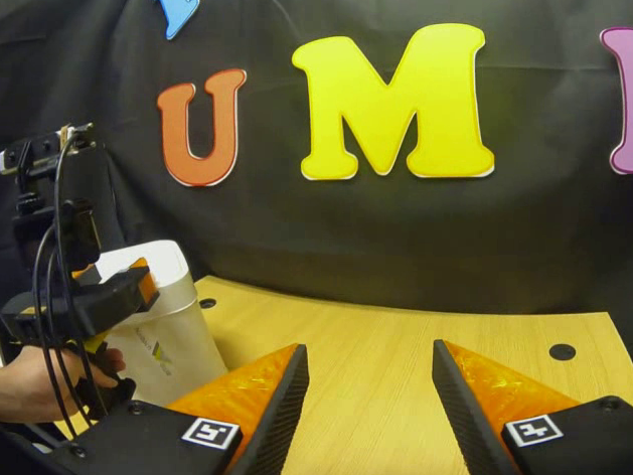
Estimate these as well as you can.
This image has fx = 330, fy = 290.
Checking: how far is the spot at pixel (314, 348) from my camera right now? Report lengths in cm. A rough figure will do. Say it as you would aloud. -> Sixty centimetres
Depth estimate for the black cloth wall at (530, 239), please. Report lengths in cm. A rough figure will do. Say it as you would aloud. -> Forty-eight centimetres
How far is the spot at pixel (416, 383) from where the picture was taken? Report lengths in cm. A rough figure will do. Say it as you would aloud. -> Forty-seven centimetres
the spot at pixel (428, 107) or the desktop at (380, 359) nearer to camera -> The spot at pixel (428, 107)
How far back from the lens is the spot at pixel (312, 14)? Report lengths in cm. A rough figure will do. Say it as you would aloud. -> Forty-nine centimetres
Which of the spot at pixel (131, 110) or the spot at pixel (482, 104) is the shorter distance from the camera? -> The spot at pixel (482, 104)
